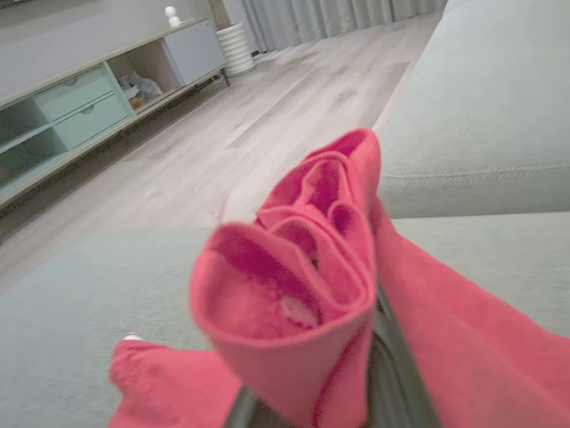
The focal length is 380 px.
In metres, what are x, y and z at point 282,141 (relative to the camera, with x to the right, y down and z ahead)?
(-0.007, -0.315, 1.680)

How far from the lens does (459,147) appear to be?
1.511 ft

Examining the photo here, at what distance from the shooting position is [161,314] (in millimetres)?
334

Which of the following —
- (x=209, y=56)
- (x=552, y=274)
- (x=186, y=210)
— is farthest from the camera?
(x=209, y=56)

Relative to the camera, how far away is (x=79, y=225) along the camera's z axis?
5.436 feet

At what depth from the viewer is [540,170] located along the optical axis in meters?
0.393

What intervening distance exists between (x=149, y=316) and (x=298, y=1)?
3708 mm

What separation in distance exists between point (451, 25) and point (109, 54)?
183.5 cm

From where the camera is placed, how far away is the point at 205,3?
3.169 m

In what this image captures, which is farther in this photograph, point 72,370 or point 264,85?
point 264,85

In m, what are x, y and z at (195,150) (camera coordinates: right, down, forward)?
(-0.442, -0.316, 1.981)

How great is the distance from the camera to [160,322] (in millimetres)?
324

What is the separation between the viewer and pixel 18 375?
336 millimetres

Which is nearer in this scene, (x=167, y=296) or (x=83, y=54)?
(x=167, y=296)

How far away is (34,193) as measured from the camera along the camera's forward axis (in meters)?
2.297

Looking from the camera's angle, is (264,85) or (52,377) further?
(264,85)

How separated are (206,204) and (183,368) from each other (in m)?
1.211

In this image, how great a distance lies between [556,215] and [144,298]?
373 mm

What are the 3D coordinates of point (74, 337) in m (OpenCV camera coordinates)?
(-0.186, 0.110, 0.355)

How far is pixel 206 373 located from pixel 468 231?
0.224 m

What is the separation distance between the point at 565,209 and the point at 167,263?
17.13 inches

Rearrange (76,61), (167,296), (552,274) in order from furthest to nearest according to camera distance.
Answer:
1. (76,61)
2. (167,296)
3. (552,274)

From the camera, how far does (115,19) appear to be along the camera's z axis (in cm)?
260.7
